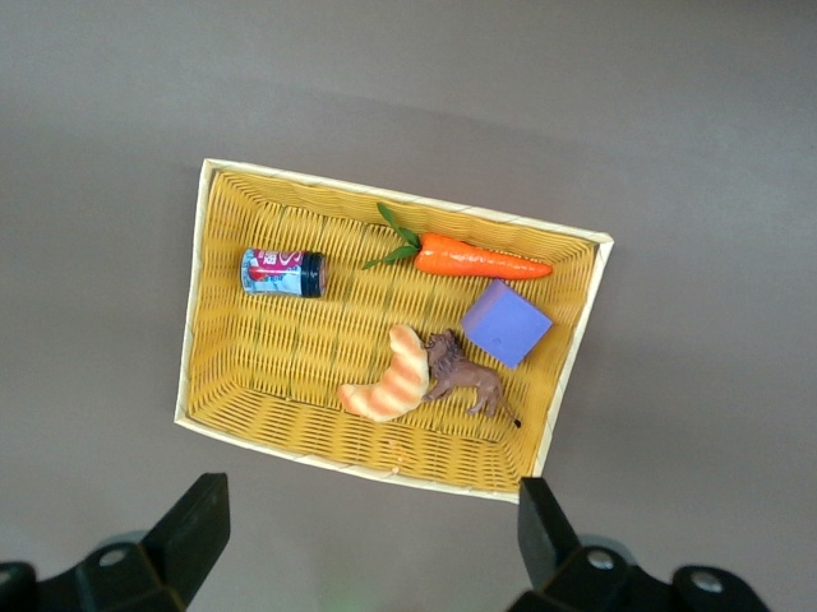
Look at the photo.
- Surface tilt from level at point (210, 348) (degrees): 69°
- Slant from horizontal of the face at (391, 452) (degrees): 63°
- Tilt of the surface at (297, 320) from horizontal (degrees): 3°
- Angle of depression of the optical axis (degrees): 78°
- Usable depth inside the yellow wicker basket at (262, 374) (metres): 0.062 m
